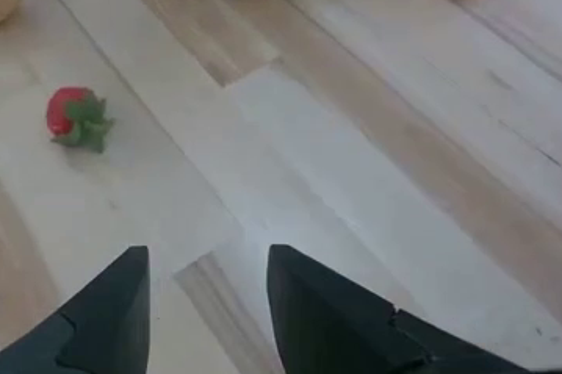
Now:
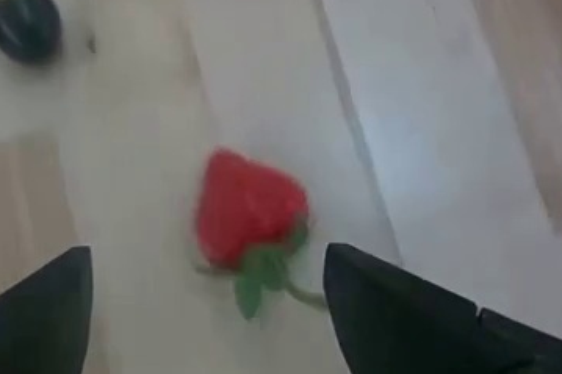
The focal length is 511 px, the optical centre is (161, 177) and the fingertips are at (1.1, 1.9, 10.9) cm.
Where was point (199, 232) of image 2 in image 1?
[48, 119]
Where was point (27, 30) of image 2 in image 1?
out of view
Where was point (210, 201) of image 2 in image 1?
[49, 103]
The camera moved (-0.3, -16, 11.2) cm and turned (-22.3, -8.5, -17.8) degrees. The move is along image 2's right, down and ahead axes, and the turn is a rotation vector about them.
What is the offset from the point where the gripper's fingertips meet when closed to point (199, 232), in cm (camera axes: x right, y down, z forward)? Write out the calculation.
In image 1: (48, 119)
Lens distortion: small
Corrected for the turn = (48, 119) rotated by (22.3, 8.5, 17.8) degrees = (174, -123)
Parallax in y = -123 - 232 = -355 px
Pixels from centre = -123 - 177 = -300 px
Depth = (focal length * move down - pixels from centre * move ahead) / parallax = (511 * (-16) - (-300) * 11.2) / (-355) = (-8176 - (-3360)) / (-355) = -4816 / (-355) = 13.6 cm
Right of the camera = (x - centre x) * depth / focal length = (199 - 161) * 13.6 / 511 = 1.0 cm
Down from the camera = (y - centre y) * depth / focal length = (232 - 177) * 13.6 / 511 = 1.5 cm
From the fingertips = (right, down, depth) - fingertips = (1.0, 1.5, 13.6) - (1.1, 1.9, 10.9) = (-0.1, -0.4, 2.7) cm
Between the fingers? no
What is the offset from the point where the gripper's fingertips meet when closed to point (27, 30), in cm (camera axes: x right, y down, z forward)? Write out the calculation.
In image 1: out of view, so can't triangulate
Depth by eye ≈ 15.7 cm
Right of the camera = (x - centre x) * depth / focal length = (27 - 161) * 15.7 / 511 = -4.1 cm
Down from the camera = (y - centre y) * depth / focal length = (30 - 177) * 15.7 / 511 = -4.5 cm
From the fingertips = (right, down, depth) - fingertips = (-4.1, -4.5, 15.7) - (1.1, 1.9, 10.9) = (-5.2, -6.4, 4.8) cm
Between the fingers? no
